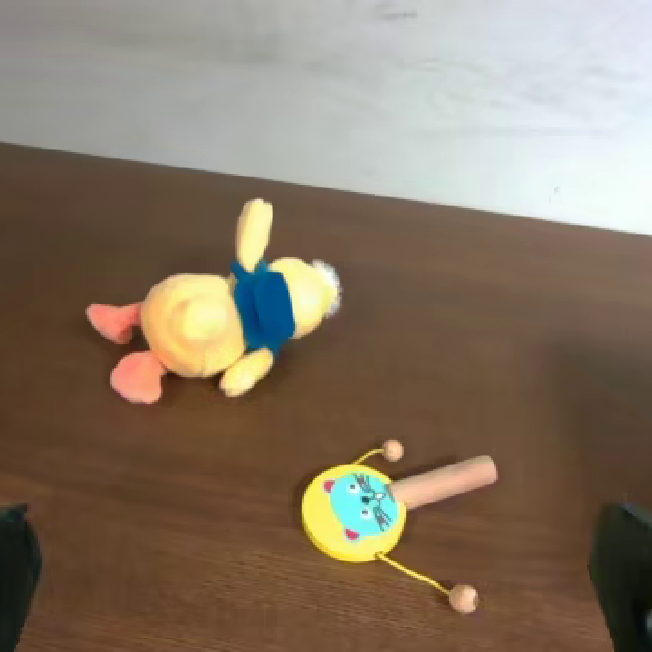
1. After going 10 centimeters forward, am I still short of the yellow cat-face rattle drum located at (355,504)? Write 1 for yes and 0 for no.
1
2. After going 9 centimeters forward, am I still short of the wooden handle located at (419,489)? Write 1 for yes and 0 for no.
1
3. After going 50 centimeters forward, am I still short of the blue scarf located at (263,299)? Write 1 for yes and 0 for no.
0
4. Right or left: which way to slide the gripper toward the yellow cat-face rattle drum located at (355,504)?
right
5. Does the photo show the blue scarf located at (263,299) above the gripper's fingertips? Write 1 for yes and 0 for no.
1.
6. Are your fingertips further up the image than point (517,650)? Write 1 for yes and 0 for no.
1.
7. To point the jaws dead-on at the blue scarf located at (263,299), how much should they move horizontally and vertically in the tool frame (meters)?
The in-plane displacement from the gripper axis to the blue scarf located at (263,299) amounts to 0.032 meters to the left and 0.066 meters down.
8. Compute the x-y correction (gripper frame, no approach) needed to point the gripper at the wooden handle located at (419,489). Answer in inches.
The in-plane displacement from the gripper axis to the wooden handle located at (419,489) amounts to 2.0 inches to the right and 5.1 inches down.
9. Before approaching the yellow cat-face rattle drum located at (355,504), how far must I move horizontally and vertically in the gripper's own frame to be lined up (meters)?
Aligning the claw with the yellow cat-face rattle drum located at (355,504) in the gripper's own frame takes 0.018 meters to the right and 0.128 meters down.
